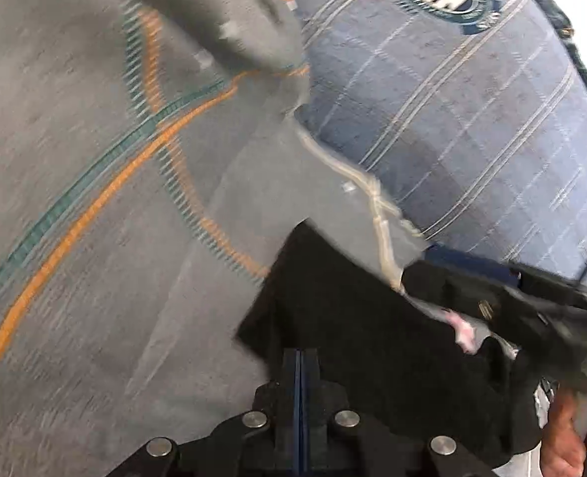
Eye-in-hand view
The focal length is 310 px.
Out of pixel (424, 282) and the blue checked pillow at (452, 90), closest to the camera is pixel (424, 282).
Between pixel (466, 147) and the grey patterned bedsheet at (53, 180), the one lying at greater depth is pixel (466, 147).
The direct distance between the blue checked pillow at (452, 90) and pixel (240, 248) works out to 34.7 centimetres.
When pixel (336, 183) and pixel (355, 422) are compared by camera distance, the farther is pixel (336, 183).
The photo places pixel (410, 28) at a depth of 30.0 centimetres.
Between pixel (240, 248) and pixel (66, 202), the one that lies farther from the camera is pixel (240, 248).
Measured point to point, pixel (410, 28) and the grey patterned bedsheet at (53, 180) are 40.1 centimetres apart.
